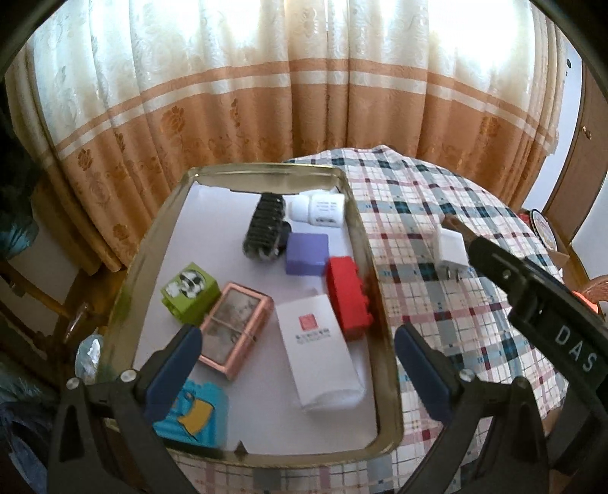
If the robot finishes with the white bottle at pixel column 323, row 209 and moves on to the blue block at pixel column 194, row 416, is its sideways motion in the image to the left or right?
left
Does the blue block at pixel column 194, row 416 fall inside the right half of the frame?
no
